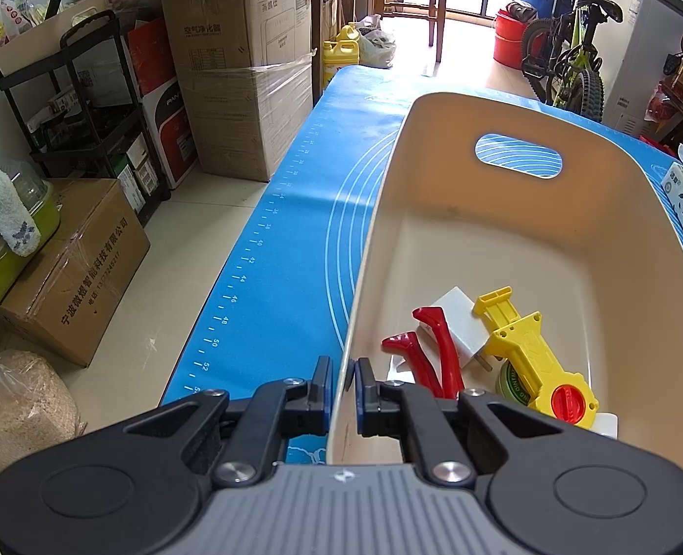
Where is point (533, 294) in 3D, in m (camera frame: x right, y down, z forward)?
(0.162, 0.014, 0.279)

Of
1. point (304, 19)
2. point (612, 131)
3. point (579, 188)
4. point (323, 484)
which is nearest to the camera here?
point (323, 484)

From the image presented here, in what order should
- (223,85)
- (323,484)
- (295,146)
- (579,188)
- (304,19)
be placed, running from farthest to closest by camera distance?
(304,19) > (223,85) > (295,146) > (579,188) > (323,484)

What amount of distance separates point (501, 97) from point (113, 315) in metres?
0.938

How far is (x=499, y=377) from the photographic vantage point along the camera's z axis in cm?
22.3

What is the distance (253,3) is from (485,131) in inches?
26.83

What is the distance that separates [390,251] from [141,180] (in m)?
0.892

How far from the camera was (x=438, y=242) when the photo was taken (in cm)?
31.0

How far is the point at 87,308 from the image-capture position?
674mm

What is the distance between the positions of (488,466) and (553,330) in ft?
0.782

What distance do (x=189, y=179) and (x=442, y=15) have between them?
146.8 cm

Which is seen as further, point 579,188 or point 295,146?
point 295,146

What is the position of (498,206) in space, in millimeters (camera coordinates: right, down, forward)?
(144, -66, 312)

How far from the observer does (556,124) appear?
0.796 ft

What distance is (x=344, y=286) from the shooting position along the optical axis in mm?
284

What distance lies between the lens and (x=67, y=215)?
66.6cm

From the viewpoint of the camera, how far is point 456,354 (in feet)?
0.699

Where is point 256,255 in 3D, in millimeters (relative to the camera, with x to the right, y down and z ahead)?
(-71, -18, 302)

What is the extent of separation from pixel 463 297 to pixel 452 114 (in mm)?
144

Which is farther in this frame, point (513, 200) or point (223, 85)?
point (223, 85)

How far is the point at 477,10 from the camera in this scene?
2.306 meters

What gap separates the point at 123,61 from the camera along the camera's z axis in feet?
2.145

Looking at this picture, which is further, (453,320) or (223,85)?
(223,85)
